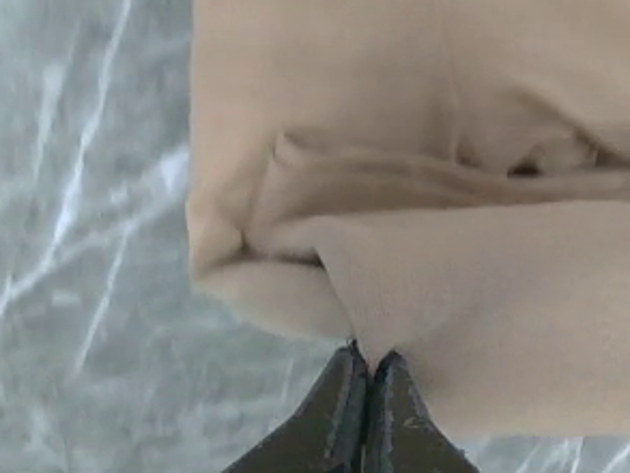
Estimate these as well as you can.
Relative to pixel x=446, y=336, how far back does pixel x=16, y=439 sit? Roughly is fine. Write numbers in words.
Fifteen centimetres.
Now determine: pixel x=581, y=308 or pixel x=65, y=293, which is farther from the camera?
Pixel x=65, y=293.
How far away does pixel x=185, y=409 sit from the point where this was shot? Roughly is fine. Write numbers in words.
Thirty-two centimetres.
